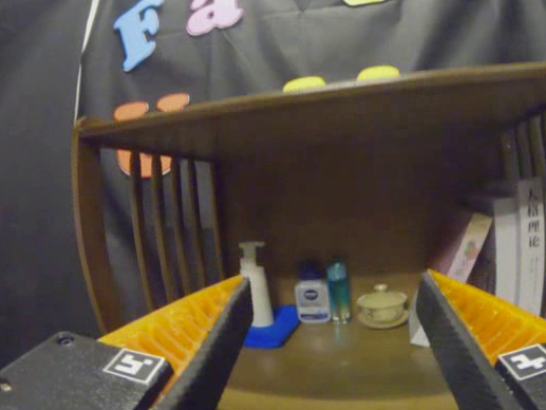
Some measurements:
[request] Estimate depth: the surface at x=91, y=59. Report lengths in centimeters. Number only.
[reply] 113.8
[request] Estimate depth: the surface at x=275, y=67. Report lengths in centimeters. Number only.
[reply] 98.1
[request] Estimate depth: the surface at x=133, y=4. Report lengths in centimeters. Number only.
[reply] 115.8
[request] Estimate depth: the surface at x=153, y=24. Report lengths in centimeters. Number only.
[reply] 110.9
